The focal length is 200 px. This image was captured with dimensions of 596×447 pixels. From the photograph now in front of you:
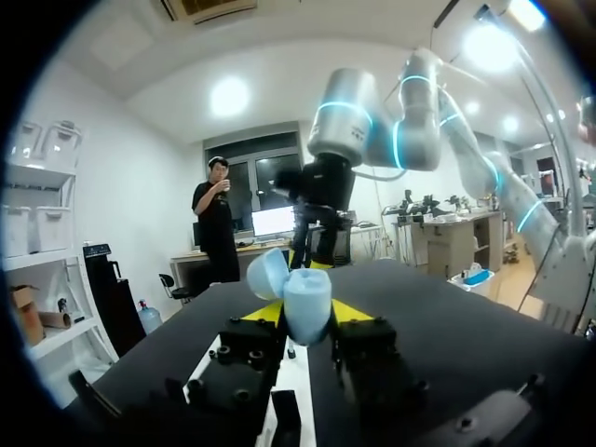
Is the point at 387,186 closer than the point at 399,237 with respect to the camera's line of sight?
No

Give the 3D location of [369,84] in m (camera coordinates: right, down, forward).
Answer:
(0.106, -0.245, 0.256)

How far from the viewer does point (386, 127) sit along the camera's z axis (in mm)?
280

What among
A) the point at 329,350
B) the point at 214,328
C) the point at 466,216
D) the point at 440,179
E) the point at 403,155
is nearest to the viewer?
the point at 329,350

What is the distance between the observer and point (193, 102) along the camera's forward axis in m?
1.687

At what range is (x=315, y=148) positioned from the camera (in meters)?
0.276

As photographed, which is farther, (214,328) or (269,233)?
(269,233)

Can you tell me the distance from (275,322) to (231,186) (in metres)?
3.097

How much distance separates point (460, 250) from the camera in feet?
4.304

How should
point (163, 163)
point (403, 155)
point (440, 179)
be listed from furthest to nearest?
point (440, 179) > point (163, 163) > point (403, 155)

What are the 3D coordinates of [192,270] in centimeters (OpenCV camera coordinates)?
(-141.2, 52.9, 208.3)

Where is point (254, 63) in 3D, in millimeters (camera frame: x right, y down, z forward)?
(-520, -1634, 1392)

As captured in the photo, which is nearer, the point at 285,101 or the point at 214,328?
the point at 214,328

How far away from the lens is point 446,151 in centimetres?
259.0

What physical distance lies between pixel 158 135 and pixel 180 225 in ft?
4.286

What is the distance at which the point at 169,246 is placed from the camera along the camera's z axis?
1.986 m

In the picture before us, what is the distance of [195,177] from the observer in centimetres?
268.0

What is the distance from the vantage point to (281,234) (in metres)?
2.440

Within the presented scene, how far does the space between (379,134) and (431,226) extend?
5.514ft

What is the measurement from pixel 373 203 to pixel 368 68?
188.8 centimetres

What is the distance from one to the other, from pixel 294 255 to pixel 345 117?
0.781ft

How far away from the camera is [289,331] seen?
0.100 m

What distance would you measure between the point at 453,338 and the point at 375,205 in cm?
276.3
